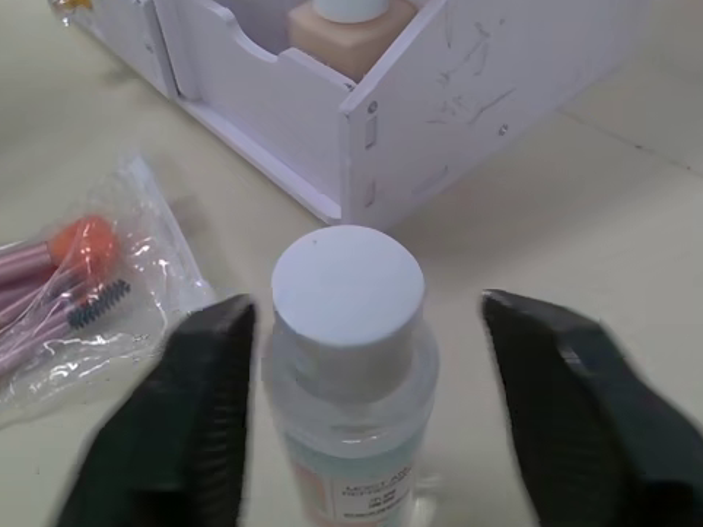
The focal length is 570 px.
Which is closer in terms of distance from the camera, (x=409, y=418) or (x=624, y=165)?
(x=409, y=418)

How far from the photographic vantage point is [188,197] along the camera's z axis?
9.63 inches

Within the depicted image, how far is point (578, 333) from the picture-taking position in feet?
0.272

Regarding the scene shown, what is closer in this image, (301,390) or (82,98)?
(301,390)

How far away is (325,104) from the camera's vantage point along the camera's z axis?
0.190 m

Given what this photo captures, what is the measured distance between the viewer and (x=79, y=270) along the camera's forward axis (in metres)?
0.208

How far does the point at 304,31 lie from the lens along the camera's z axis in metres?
0.188

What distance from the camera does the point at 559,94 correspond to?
0.269 m

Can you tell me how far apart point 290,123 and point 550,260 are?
4.37 inches

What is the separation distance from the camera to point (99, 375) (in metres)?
0.190

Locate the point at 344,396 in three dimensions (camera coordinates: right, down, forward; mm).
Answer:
(-1, 21, 90)

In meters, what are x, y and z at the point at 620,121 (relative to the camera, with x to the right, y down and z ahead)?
(0.126, -0.067, 0.275)

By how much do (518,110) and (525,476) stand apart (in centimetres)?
18.4

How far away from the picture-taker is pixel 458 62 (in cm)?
19.0

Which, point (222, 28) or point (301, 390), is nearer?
point (301, 390)

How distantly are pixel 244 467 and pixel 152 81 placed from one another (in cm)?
23.1

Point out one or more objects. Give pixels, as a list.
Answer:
- clear bottle [352, 390]

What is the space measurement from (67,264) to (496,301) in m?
0.169
